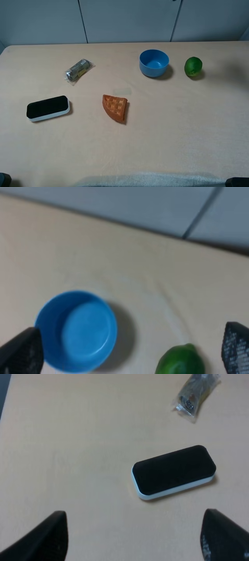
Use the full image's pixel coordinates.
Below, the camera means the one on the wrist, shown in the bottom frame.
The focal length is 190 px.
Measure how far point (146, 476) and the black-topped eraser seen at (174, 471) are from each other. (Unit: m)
Roughly 0.047 m.
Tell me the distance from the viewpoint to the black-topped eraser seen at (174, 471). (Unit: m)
Its depth is about 0.328 m.
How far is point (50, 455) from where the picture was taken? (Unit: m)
The depth is 0.377 m.
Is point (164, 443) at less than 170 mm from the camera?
No
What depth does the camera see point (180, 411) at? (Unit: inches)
Roughly 15.9 in.
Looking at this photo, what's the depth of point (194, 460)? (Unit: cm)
Maybe 33.2 cm.
